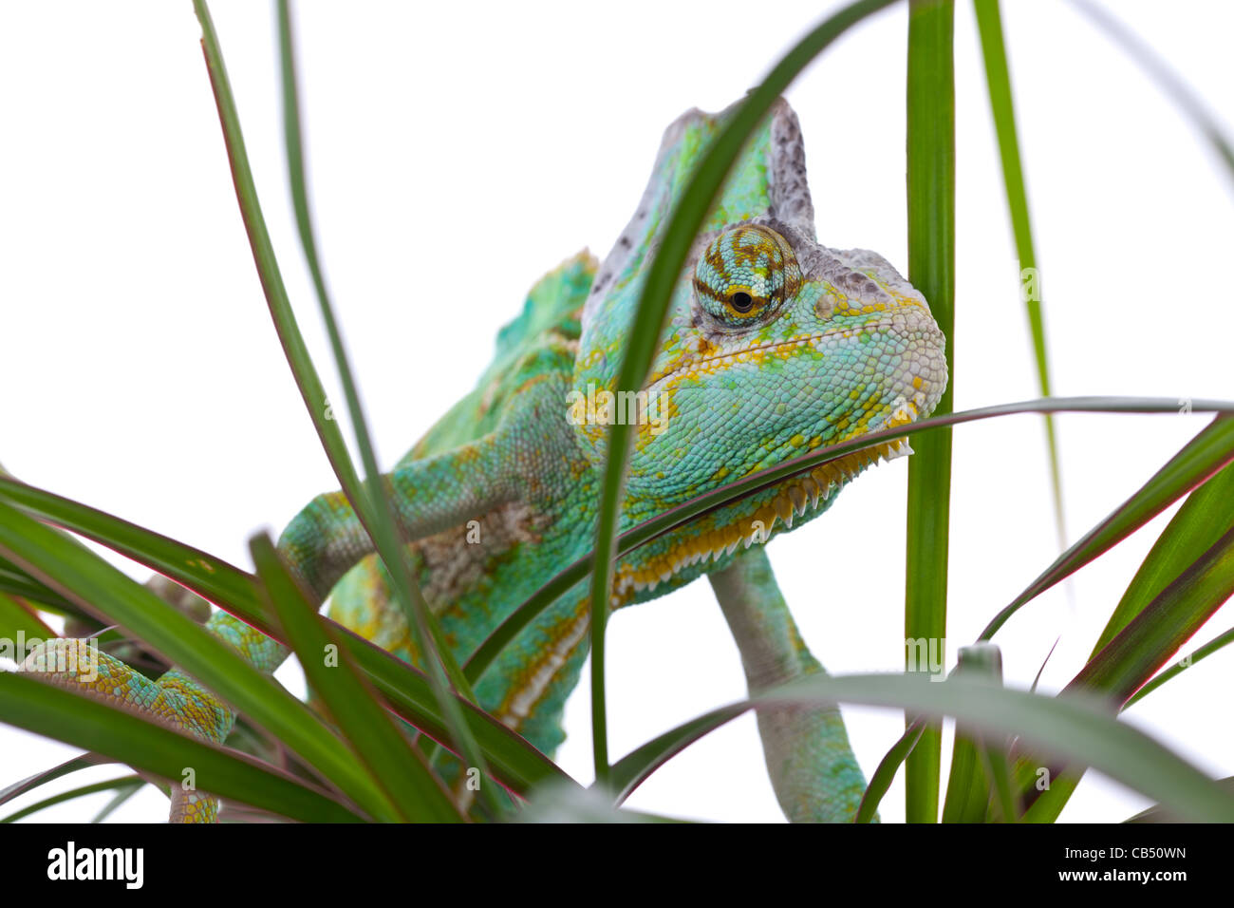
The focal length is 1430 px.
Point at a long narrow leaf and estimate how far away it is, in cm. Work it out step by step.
Location: (350, 698)
Opposite edges: (250, 542), (432, 820)
Apparent size = √((432 - 250)² + (820 - 542)²) = 332 px
Actual size ≈ 3.7 cm
Distance = focal length × actual size / apparent size = 1430 × 3.7 / 332 = 15.9 cm
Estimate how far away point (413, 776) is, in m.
0.164
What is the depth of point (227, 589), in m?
0.189
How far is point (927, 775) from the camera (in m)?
0.211
